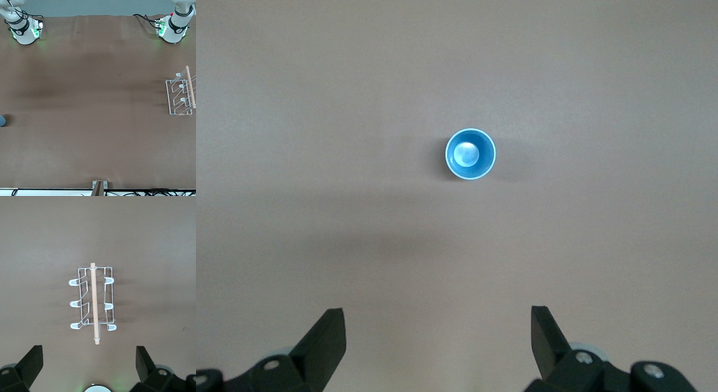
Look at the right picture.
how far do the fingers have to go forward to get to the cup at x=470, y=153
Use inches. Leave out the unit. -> 15.7
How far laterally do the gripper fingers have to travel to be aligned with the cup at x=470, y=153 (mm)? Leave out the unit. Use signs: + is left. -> -34
